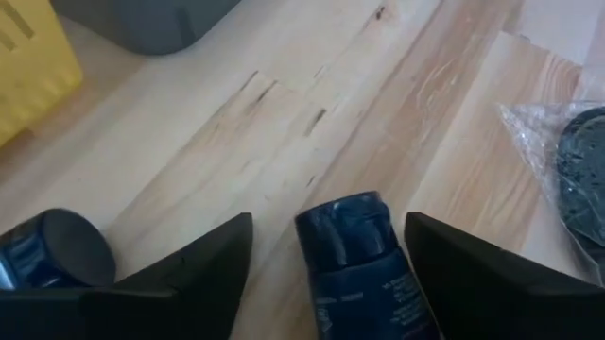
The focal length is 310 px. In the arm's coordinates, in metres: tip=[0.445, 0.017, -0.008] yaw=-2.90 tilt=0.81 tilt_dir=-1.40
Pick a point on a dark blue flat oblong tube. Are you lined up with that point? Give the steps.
Dark blue flat oblong tube: at (364, 260)
Going straight down, the gripper lands at: (332, 226)
Offset right in the picture ≈ 0.005 m
Offset up in the picture ≈ -0.016 m
Picture right, in the arm's axes = (cos(yaw), sin(yaw)) = (cos(-2.90), sin(-2.90)) = (-0.971, -0.239)
Picture up, in the arm's axes = (-sin(yaw), cos(yaw)) = (0.239, -0.971)
Move = offset right · picture right + offset up · picture up = 0.005 · (-0.971, -0.239) + (-0.016) · (0.239, -0.971) = (-0.009, 0.014) m
Goal = tip + move = (0.445, 0.017) + (-0.009, 0.014) = (0.436, 0.031) m
Distance to move = √((-0.009)² + 0.014²) = 0.017 m
Lined up (within 0.02 m)? 0.017 < 0.02, so yes
